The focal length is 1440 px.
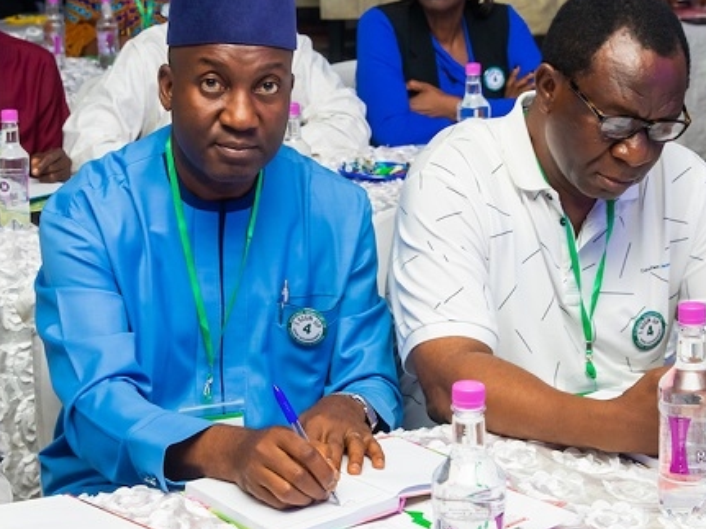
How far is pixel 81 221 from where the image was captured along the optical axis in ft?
7.90

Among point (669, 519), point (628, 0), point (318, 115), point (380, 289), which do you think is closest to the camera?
point (669, 519)

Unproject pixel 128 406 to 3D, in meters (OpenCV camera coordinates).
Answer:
(-0.34, 0.22, 2.22)

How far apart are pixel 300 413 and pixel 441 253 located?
364mm

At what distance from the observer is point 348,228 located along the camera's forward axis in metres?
2.59

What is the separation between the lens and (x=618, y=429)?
210 cm

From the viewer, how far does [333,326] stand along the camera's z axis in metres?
2.59

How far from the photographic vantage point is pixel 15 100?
14.7 ft

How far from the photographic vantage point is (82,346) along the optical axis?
7.60ft

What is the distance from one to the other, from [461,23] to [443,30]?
0.32 ft

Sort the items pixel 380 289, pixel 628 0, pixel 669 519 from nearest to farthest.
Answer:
pixel 669 519 → pixel 628 0 → pixel 380 289

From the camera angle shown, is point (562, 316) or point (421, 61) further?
point (421, 61)

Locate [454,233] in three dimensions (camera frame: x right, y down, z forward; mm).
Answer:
(174, -54, 2476)

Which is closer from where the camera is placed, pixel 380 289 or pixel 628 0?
pixel 628 0

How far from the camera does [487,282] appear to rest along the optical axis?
251 cm

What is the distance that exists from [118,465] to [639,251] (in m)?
0.99

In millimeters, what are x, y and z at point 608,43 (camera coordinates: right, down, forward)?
(412, -357, 2329)

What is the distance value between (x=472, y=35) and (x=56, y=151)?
1781mm

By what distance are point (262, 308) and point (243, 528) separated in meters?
0.68

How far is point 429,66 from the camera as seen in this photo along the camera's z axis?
17.2ft

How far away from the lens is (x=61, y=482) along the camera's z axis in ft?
8.12

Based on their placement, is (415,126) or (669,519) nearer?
(669,519)

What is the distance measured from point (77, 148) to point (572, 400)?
2.52m
